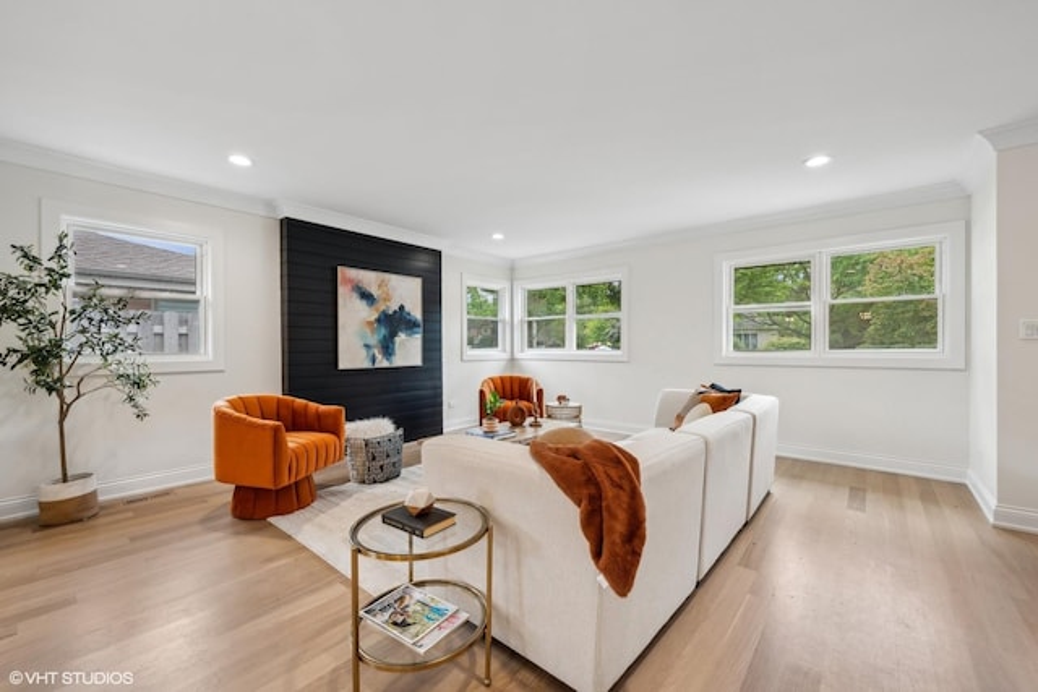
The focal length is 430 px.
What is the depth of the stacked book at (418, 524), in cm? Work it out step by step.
Edges: (382, 521), (455, 522)
Physical span: about 25.2 cm
Span in the image = sqrt((455 - 382)^2 + (522 - 521)^2) = 73 px
Depth = focal length * physical span / span in the image = 430 * 25.2 / 73 = 148.4 cm
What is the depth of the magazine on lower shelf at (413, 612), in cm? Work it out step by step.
Edges: (360, 612), (467, 617)
Physical span: about 37.3 cm
Span in the image = sqrt((467 - 360)^2 + (617 - 612)^2) = 107 px
Depth = focal length * physical span / span in the image = 430 * 37.3 / 107 = 149.9 cm
